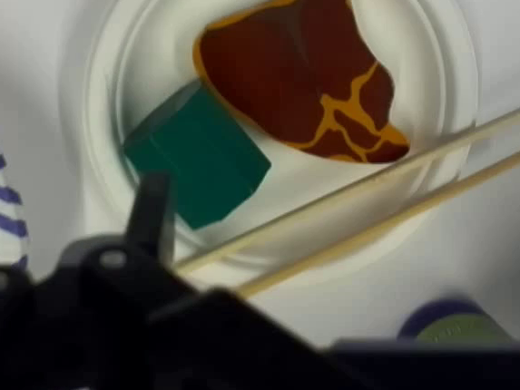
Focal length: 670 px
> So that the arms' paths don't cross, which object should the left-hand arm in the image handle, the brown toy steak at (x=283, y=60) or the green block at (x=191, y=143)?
the green block
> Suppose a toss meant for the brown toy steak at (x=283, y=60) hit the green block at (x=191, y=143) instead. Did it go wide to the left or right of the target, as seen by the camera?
left
